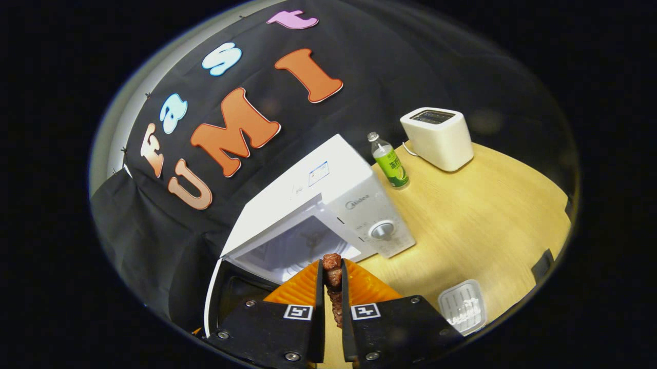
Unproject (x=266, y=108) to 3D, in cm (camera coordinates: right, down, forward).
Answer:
(-23.4, -33.7, 50.2)

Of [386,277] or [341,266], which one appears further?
[386,277]

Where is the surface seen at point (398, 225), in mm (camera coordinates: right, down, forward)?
(110, 68, 239)

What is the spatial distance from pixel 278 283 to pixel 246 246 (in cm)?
19.1

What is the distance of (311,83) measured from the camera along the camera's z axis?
1.555 ft

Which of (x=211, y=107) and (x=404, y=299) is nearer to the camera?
(x=404, y=299)

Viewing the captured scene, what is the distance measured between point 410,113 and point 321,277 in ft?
1.90

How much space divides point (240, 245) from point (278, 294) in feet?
0.84

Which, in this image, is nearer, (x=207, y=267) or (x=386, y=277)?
(x=386, y=277)

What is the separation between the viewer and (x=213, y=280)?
240mm

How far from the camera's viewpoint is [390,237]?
0.838 feet

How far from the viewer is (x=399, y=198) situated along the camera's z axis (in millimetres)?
439

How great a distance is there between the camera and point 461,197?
0.975 feet

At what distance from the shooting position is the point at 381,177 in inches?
22.21

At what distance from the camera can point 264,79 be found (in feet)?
1.43

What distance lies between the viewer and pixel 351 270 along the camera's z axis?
0.12 meters

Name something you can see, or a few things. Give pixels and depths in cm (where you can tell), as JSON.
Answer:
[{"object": "door", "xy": [226, 297]}, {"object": "microwave", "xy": [328, 205]}, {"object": "white toaster", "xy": [439, 130], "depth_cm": 29.4}, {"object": "clear lidded box", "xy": [462, 306]}, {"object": "green bottle", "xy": [390, 161], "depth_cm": 41.2}]

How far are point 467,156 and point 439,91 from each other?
48.2 centimetres
